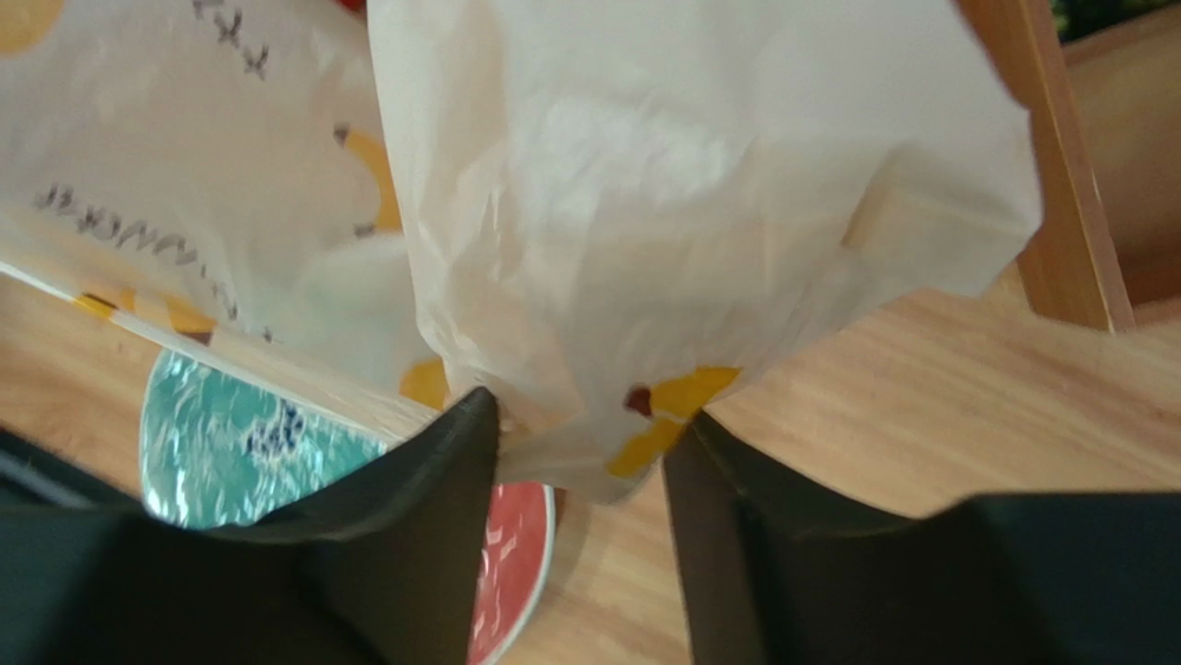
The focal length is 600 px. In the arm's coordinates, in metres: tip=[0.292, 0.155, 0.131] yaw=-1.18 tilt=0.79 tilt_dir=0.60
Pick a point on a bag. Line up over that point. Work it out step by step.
Bag: pixel (666, 208)
Going straight down, the gripper lands at: (580, 398)
Offset right in the picture: about 0.023 m
Offset up in the picture: about 0.043 m
Picture right, in the arm's axes = (cos(yaw), sin(yaw)) = (cos(-1.18), sin(-1.18)) = (0.381, -0.925)
Picture up, in the arm's axes = (-sin(yaw), cos(yaw)) = (0.925, 0.381)
Move = offset right * picture right + offset up * picture up = 0.023 * (0.381, -0.925) + 0.043 * (0.925, 0.381) = (0.049, -0.005) m
New position = tip + move = (0.292, 0.155) + (0.049, -0.005) = (0.341, 0.150) m
Distance to move = sqrt(0.049^2 + (-0.005)^2) = 0.049 m
Lined up before the move (within 0.02 m)? 0.049 >= 0.02, so no
